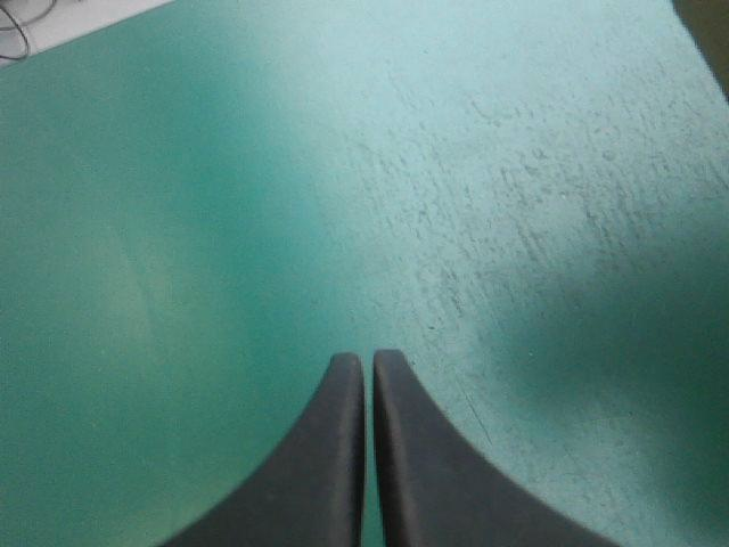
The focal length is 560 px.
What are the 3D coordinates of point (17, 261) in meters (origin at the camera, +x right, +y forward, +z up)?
(-0.288, 0.480, -0.013)

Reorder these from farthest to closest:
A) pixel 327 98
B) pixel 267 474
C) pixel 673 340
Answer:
1. pixel 327 98
2. pixel 673 340
3. pixel 267 474

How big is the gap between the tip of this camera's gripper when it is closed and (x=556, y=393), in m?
0.297

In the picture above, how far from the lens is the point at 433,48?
508mm

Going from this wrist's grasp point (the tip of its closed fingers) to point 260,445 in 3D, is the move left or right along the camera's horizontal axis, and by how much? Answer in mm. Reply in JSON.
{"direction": "left", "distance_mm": 70}

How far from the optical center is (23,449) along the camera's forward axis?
0.413 meters

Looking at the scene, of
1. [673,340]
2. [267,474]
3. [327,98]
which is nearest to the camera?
[267,474]

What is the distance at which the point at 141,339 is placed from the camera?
1.429 feet

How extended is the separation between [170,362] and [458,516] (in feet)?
1.303

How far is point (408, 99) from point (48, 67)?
364 millimetres

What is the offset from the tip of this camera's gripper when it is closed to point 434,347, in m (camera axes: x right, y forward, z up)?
(0.052, 0.282, -0.041)

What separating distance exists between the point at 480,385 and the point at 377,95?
26.2 cm

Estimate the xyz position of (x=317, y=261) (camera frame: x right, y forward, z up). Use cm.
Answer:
(-3.3, 44.1, -1.3)

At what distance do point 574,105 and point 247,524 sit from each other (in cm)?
46.5

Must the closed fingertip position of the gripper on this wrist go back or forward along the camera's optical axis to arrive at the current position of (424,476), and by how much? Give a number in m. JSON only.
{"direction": "back", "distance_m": 0.048}

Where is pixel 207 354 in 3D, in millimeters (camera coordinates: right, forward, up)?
(-114, 423, -82)

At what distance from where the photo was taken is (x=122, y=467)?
0.398 meters

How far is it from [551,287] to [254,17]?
14.95 inches

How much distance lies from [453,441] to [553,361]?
13.05 inches

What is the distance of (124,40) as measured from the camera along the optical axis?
22.32 inches

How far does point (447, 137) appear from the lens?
46.9 cm

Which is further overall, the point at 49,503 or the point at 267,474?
the point at 49,503

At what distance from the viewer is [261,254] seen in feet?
1.477

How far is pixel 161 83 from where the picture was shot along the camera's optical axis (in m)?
0.537

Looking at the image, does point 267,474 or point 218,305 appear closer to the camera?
point 267,474

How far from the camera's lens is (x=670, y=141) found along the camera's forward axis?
1.433ft
